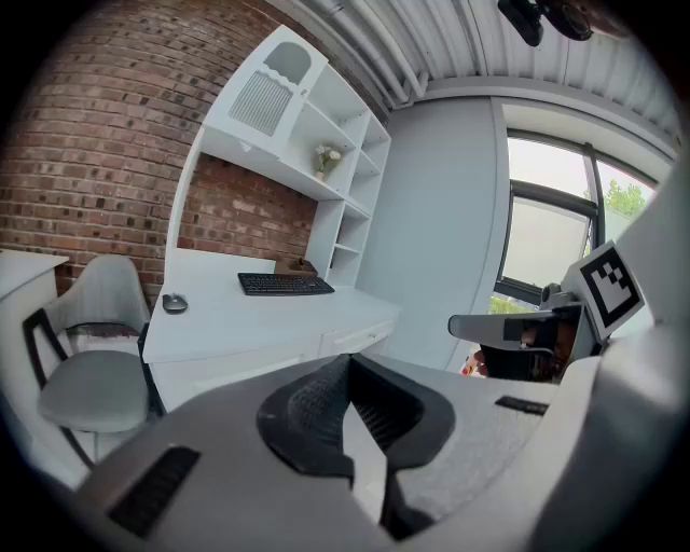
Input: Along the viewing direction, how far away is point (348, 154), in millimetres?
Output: About 836 millimetres from the camera.
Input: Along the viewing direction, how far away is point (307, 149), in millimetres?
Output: About 814 millimetres from the camera.
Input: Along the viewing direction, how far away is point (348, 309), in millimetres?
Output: About 678 millimetres from the camera.
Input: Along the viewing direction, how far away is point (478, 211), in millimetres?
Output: About 916 millimetres from the camera.
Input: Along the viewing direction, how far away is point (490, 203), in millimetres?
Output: About 867 millimetres from the camera.
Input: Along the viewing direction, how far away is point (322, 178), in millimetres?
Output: About 912 millimetres from the camera.
